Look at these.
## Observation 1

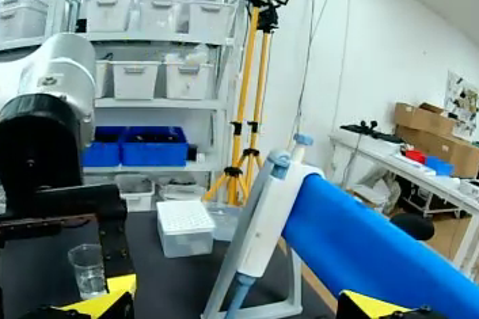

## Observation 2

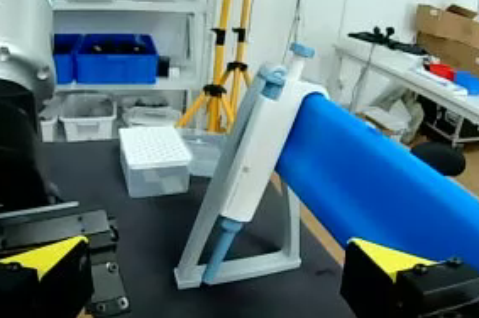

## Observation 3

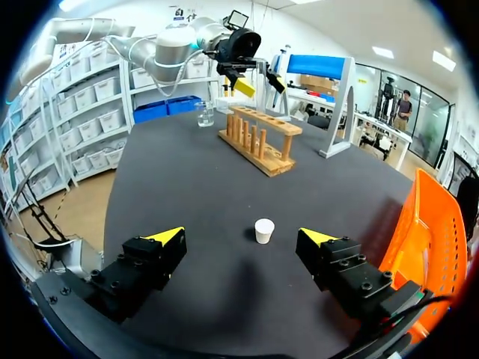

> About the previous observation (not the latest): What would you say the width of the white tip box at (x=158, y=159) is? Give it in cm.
About 11.2 centimeters across.
